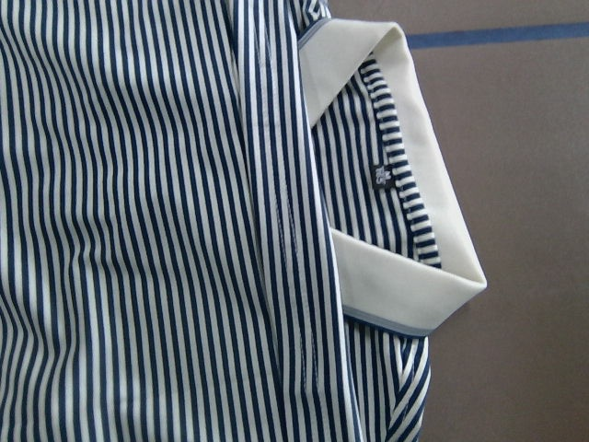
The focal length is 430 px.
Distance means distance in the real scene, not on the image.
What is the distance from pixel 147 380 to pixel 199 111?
0.145 meters

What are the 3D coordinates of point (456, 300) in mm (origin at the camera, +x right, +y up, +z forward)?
(82, -41, 217)

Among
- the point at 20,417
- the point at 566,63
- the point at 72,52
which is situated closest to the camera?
the point at 20,417

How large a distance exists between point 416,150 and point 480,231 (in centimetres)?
5.9

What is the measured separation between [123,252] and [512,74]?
24.9 centimetres

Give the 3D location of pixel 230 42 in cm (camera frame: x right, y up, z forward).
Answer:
(-3.8, 10.2, 24.6)

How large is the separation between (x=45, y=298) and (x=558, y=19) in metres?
0.341

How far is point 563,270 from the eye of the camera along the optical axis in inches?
9.34

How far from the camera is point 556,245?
0.240 metres

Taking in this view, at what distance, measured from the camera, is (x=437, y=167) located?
0.236 meters

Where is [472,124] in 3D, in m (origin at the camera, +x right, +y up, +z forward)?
(0.105, 0.056, 0.252)

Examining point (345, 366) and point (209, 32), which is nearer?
point (345, 366)

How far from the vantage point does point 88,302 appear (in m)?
0.222

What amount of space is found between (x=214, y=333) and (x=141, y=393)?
4.6 centimetres

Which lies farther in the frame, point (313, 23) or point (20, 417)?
point (313, 23)

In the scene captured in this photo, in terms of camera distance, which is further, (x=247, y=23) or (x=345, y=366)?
(x=247, y=23)

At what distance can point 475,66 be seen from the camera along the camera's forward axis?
0.258 metres

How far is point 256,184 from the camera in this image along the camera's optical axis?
0.735 ft

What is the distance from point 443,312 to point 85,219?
0.194m

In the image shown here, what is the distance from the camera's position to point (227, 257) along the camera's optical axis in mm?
223

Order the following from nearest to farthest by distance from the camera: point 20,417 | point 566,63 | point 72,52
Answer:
point 20,417 → point 72,52 → point 566,63

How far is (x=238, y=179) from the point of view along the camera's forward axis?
0.230 metres

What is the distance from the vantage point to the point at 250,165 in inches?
8.88
